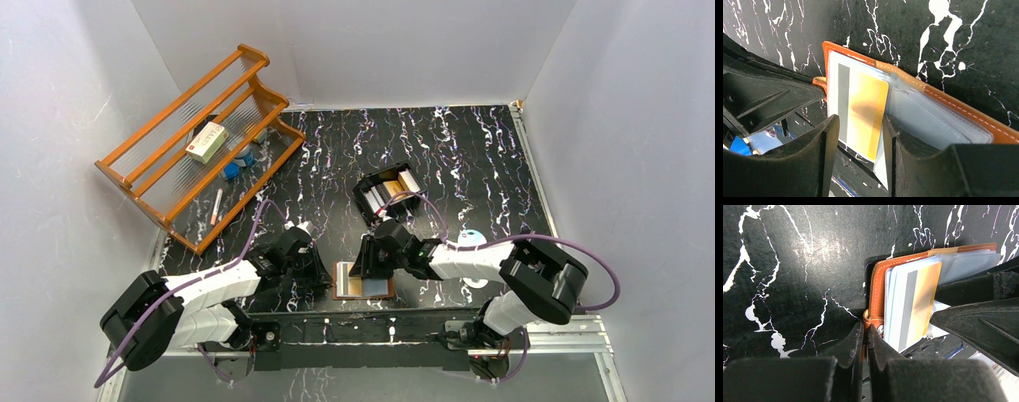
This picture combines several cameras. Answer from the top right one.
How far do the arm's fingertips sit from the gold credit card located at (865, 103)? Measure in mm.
13 millimetres

